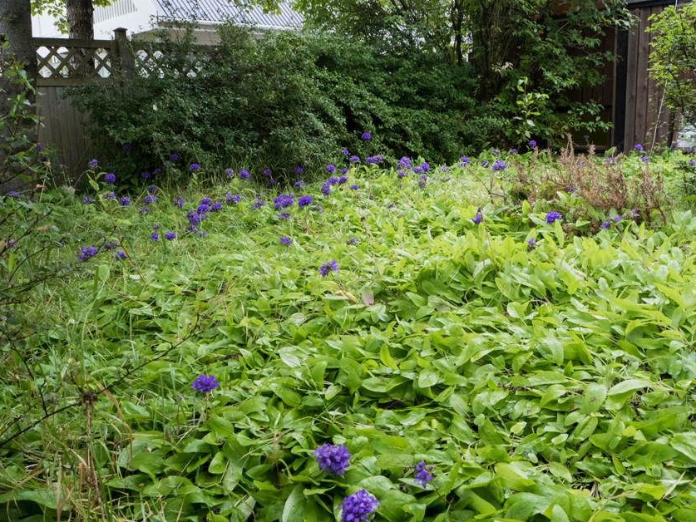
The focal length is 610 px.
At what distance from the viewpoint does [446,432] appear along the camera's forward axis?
1800 mm

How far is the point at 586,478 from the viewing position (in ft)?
5.39

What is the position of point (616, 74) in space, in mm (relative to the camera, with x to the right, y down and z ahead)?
(4208, -2923, 9610)

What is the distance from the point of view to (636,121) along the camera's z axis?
9.49 meters

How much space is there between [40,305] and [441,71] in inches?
258

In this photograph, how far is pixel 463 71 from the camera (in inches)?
323

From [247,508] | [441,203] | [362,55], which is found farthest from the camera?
[362,55]

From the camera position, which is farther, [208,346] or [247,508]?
[208,346]

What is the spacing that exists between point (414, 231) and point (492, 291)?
1153 millimetres

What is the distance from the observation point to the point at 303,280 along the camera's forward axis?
117 inches

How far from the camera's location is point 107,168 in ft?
18.6

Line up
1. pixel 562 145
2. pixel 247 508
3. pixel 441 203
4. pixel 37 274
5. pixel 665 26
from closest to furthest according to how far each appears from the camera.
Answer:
pixel 247 508
pixel 37 274
pixel 441 203
pixel 665 26
pixel 562 145

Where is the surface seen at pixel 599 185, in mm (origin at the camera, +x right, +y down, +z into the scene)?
(1573, -469, 3816)

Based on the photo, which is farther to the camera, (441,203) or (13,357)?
(441,203)

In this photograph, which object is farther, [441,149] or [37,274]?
[441,149]

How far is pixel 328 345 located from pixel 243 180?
10.6ft

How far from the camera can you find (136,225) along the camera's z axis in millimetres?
4030

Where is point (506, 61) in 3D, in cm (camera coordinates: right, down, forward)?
(222, -278, 856)

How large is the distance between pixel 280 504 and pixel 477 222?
7.67ft

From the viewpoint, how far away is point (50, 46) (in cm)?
587

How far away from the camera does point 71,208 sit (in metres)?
4.58

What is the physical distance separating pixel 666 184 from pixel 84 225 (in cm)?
450

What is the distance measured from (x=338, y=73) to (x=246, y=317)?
528 centimetres
